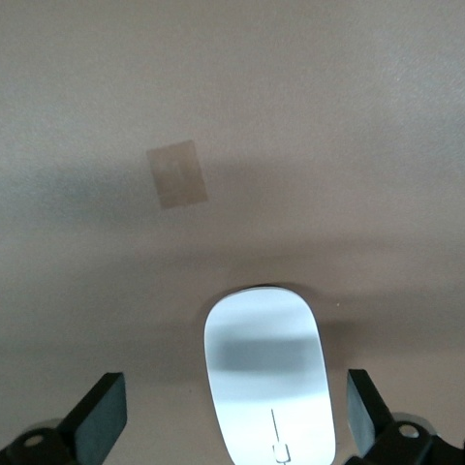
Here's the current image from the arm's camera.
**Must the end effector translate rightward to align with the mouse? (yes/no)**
yes

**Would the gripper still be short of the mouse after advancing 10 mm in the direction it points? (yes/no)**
yes

